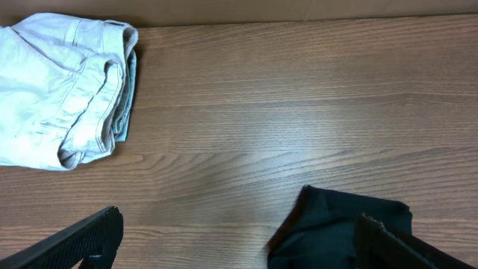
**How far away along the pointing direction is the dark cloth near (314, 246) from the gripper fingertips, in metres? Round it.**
0.20 metres

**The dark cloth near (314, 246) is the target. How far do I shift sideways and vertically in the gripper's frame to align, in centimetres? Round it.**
Right 12 centimetres, then down 26 centimetres

